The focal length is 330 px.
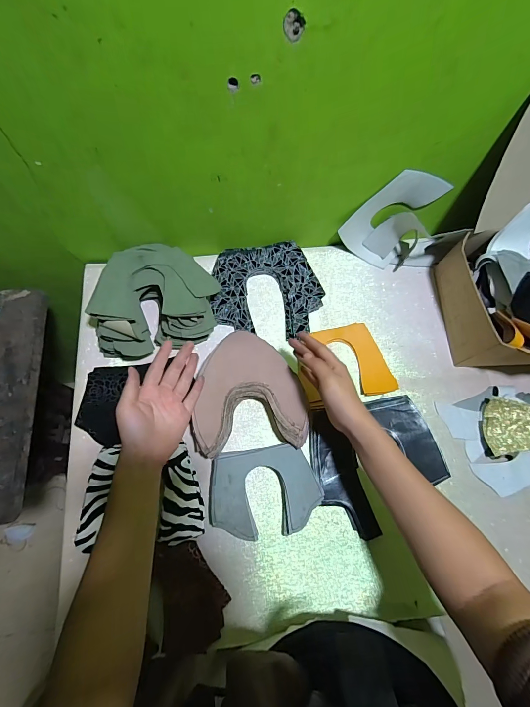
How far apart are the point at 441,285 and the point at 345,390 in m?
0.324

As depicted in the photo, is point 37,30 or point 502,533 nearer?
point 37,30

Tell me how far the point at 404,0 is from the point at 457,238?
32.0 cm

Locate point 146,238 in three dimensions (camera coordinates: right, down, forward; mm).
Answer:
(-204, -199, 562)

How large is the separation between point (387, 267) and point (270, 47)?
0.393 metres

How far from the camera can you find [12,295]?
58.4 cm

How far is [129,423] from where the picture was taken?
14.28 inches

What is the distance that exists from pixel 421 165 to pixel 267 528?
0.571 metres

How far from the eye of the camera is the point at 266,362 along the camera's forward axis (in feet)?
1.678

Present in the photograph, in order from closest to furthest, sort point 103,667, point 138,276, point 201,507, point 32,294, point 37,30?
point 103,667
point 37,30
point 201,507
point 138,276
point 32,294

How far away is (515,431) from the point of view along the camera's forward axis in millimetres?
494

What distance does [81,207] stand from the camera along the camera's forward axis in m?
0.486

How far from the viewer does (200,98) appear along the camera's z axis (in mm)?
367

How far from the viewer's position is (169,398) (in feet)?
1.336

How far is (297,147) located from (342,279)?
0.796 feet

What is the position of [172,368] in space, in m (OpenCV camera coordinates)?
(-0.117, 0.018, 0.411)

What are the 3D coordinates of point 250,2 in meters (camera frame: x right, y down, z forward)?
(-0.013, -0.314, 0.291)

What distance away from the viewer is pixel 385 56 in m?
0.346

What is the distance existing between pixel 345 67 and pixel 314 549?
1.974 ft

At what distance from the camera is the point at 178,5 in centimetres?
29.2

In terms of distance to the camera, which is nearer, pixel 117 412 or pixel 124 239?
pixel 117 412

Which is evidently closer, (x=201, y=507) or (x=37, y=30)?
(x=37, y=30)

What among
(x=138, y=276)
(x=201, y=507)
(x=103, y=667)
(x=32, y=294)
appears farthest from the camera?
(x=32, y=294)
